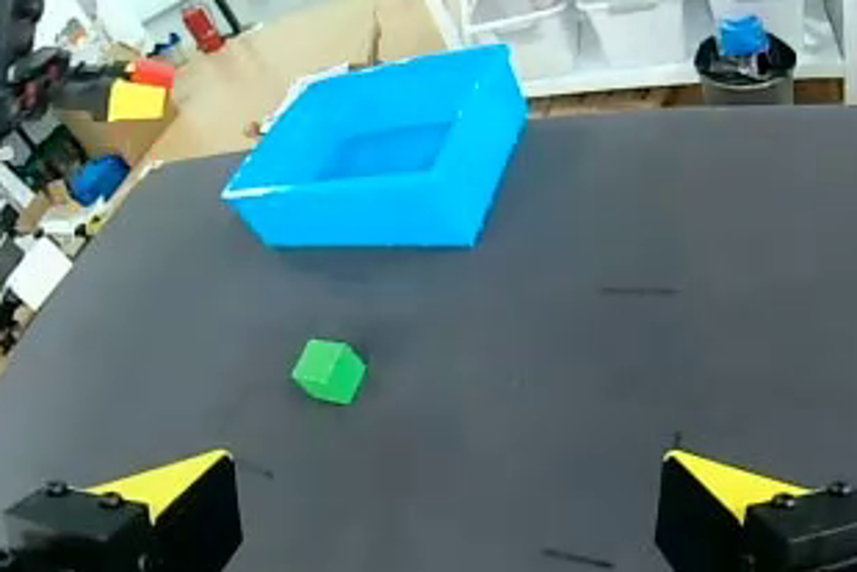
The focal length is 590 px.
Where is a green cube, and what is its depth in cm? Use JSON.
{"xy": [330, 366], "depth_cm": 35.2}
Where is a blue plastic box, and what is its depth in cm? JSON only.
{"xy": [380, 150], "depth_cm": 55.5}
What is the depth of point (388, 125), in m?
0.567
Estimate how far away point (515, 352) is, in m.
0.344
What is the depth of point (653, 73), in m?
1.480
